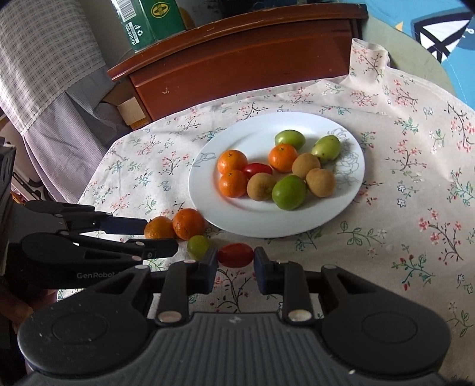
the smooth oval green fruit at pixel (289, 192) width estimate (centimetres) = 3.2
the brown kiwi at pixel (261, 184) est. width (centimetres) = 2.4
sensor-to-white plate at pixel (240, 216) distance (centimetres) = 20.8
